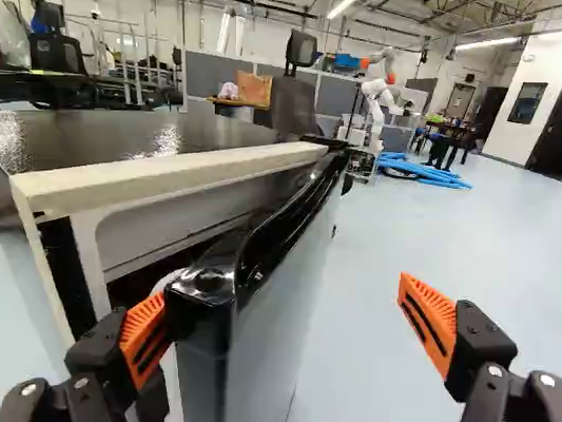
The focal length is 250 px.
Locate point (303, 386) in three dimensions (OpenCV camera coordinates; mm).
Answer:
(74, 585, 826)

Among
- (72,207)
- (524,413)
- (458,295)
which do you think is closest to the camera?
(524,413)

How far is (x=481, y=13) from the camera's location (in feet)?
20.180

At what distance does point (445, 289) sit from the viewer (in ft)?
4.547

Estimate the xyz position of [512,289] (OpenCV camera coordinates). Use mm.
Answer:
(1462, 496, 1461)

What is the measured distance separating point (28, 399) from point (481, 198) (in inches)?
158.46

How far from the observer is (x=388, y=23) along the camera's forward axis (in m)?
6.487

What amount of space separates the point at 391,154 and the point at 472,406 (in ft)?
13.735

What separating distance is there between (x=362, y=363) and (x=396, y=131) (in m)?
3.692

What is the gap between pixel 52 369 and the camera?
0.821 m

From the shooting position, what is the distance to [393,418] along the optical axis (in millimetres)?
754

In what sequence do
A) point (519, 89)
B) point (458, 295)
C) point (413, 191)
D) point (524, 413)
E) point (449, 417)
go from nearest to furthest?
point (524, 413) → point (449, 417) → point (458, 295) → point (413, 191) → point (519, 89)

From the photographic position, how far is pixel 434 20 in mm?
6404

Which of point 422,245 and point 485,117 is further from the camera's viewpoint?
point 485,117

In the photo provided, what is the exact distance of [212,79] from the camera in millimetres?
3248

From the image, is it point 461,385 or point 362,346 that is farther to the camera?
point 362,346

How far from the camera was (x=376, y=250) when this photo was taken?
1.683 metres

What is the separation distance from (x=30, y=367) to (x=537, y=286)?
2.583 meters

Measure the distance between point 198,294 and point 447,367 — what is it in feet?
0.430

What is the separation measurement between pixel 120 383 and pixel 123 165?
7.94 inches

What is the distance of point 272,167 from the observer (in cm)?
37.3

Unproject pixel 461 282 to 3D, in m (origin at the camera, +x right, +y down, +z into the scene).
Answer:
(1.115, 0.441, 1.468)
